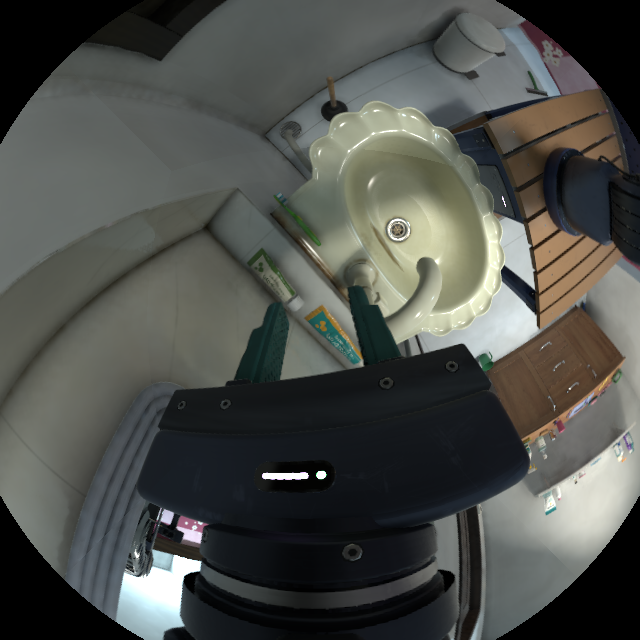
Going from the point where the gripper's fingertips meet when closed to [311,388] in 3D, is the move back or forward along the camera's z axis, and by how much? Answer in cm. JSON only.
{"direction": "back", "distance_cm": 9.0}

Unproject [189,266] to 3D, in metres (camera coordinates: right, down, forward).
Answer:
(-0.204, -0.084, 0.295)

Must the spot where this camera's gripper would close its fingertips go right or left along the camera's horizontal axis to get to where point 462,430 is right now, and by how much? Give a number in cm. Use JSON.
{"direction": "right", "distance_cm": 3.5}

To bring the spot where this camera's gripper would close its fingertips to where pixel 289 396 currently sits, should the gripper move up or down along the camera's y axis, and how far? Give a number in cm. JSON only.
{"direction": "down", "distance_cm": 3.2}

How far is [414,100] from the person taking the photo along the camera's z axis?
63.9 cm

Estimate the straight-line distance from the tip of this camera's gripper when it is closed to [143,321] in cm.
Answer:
21.0

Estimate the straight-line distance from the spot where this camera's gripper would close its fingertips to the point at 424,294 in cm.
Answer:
13.5

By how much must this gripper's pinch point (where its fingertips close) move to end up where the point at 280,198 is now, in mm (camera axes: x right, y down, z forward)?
(-68, -206, 192)

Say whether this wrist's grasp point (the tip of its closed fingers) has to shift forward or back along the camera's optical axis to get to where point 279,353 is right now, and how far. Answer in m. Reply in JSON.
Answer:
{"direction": "back", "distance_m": 0.030}

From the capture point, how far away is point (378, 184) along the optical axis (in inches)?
16.39

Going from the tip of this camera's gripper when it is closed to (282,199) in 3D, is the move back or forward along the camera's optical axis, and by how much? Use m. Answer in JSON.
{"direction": "forward", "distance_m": 0.194}

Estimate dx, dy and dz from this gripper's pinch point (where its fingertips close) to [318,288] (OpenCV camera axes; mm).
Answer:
(-1, -52, 273)

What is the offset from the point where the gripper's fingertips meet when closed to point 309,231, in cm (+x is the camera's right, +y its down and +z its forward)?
(-1.7, -15.1, 22.4)

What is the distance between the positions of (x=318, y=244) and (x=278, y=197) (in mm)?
115

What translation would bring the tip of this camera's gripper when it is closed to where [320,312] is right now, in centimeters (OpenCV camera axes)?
(0.3, -0.6, 30.2)

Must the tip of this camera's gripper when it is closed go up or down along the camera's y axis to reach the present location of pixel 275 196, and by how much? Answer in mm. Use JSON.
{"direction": "up", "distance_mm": 209}

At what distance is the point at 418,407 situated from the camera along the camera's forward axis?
4.9 cm

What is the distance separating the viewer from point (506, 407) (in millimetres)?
1234
